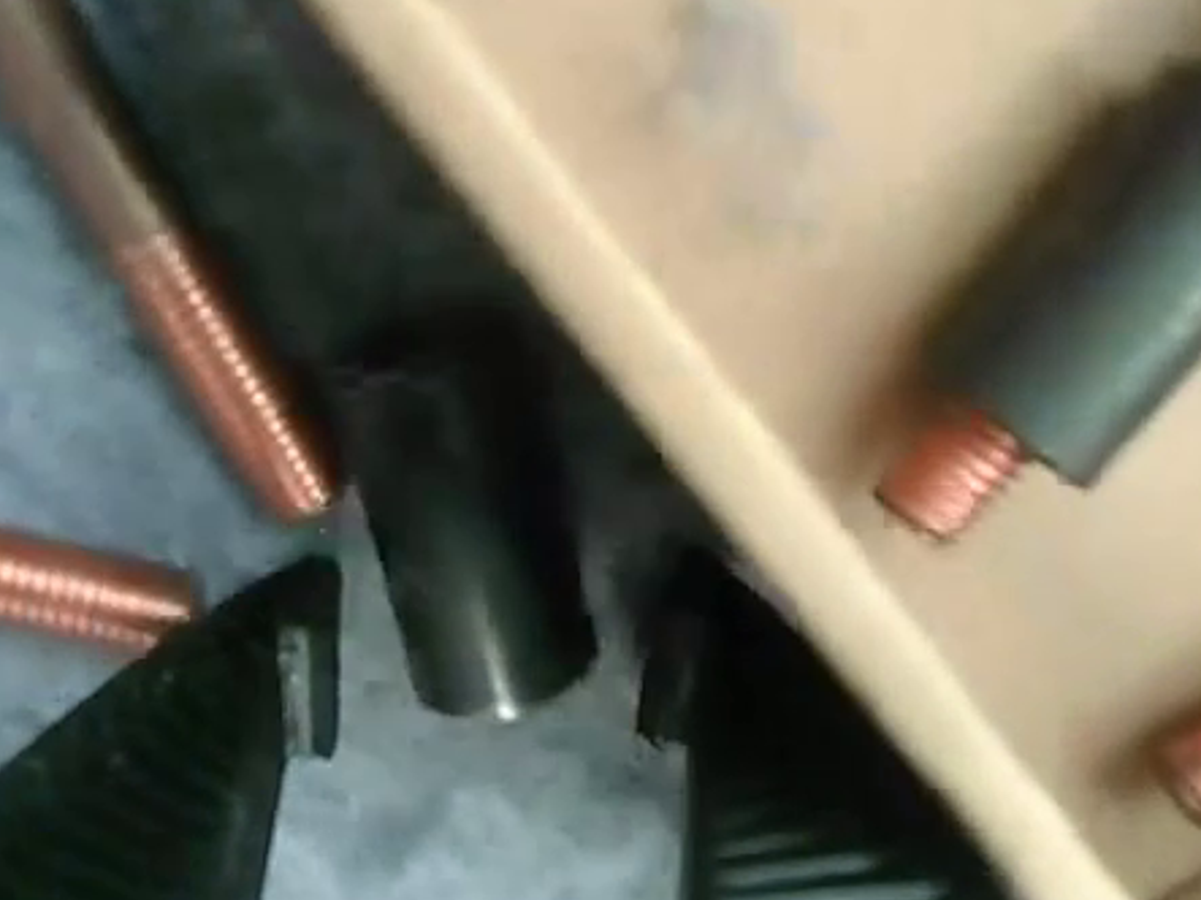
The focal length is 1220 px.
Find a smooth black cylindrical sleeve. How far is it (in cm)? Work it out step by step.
Pixel: (475, 532)
Endpoints: (417, 324), (528, 712)
Apparent size = √((528 − 417)² + (712 − 324)²) = 404 px
Real size ≈ 3.5 cm
Distance from the camera = focal length × real size / apparent size = 1220 × 3.5 / 404 = 10.6 cm
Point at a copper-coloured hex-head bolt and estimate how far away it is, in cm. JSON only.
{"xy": [58, 153], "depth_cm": 10.1}
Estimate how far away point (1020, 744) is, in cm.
12.3
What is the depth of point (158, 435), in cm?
11.3
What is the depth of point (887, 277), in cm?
11.0
